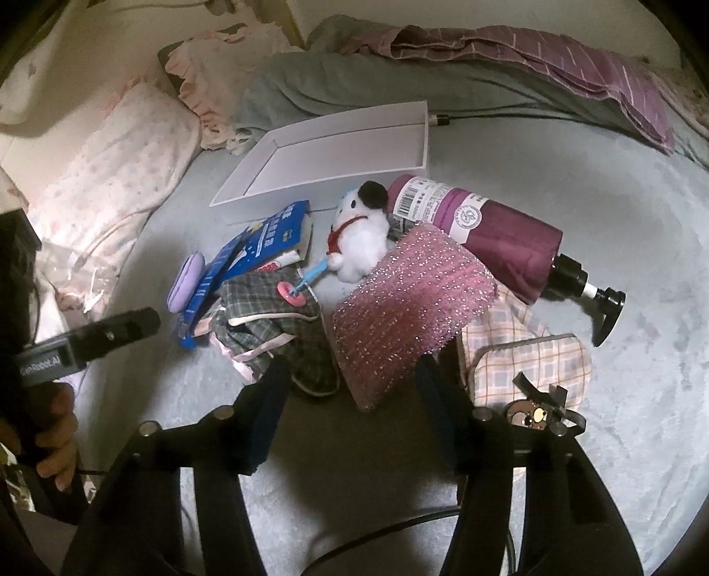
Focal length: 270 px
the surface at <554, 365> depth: 10.1 centimetres
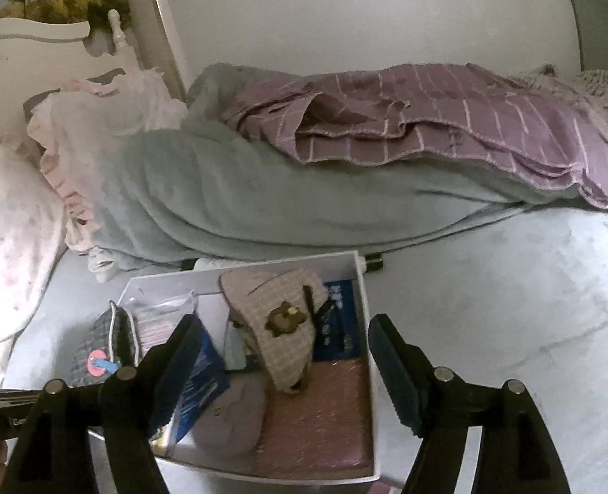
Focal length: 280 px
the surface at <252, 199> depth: 29.7 centimetres
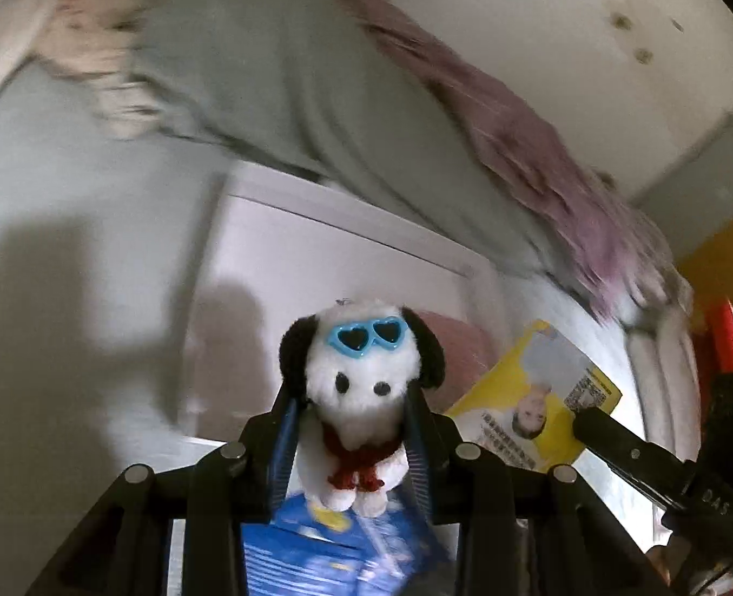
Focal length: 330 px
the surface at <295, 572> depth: 13.4 centimetres
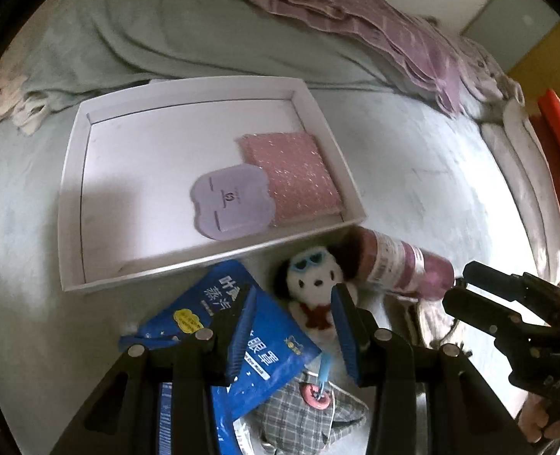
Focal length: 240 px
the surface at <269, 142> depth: 22.7 centimetres
